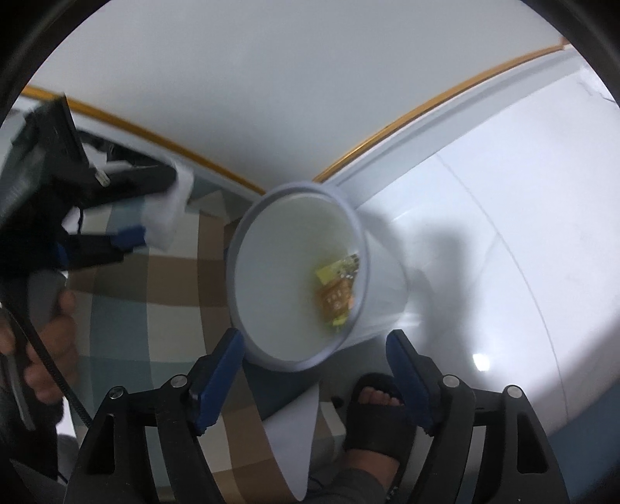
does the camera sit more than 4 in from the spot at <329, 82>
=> Yes
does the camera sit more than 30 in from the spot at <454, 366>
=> No
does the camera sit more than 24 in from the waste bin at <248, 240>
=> No
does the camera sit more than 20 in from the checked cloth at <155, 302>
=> No
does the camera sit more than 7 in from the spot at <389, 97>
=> Yes
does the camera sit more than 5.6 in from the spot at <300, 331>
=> Yes
